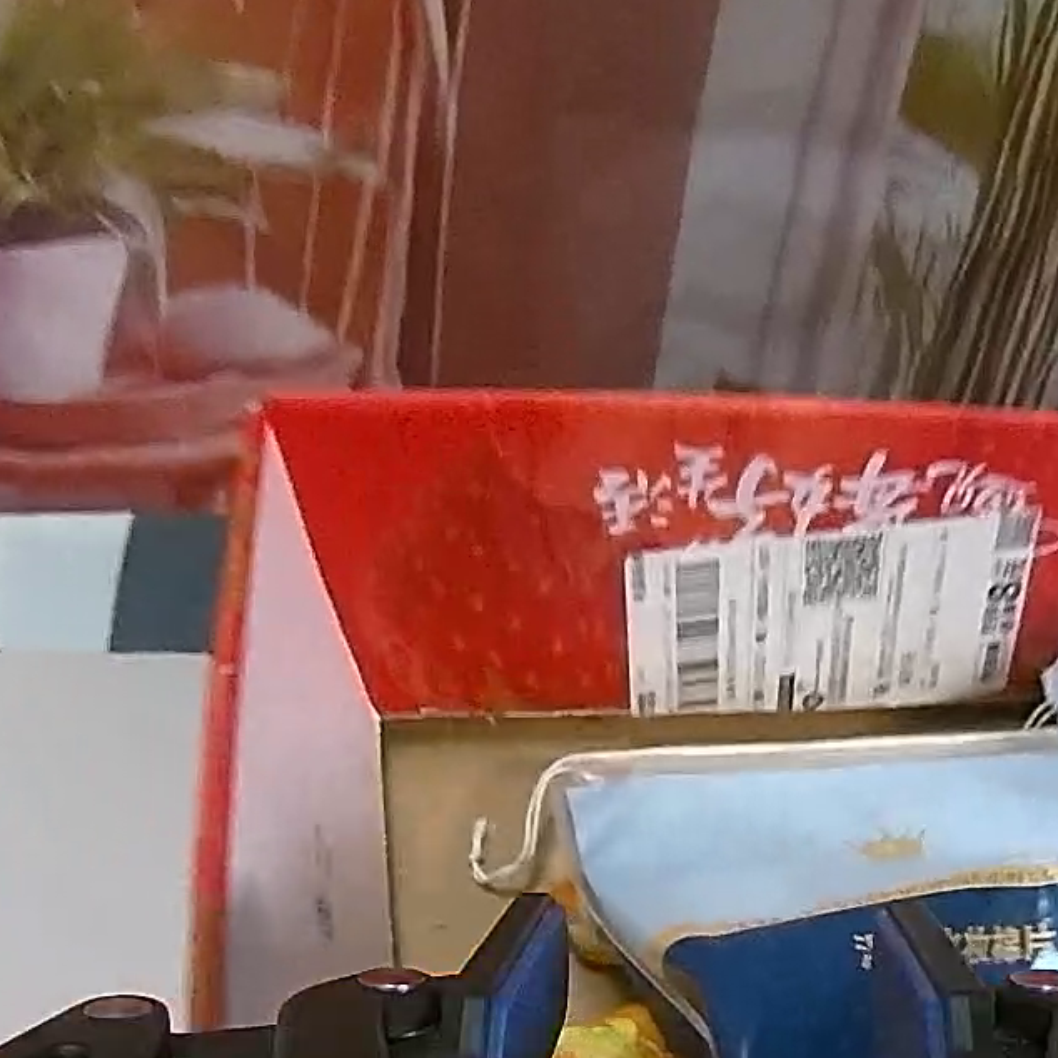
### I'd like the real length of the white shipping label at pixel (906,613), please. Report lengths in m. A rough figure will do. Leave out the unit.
0.13

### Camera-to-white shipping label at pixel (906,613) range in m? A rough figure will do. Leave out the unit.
0.39

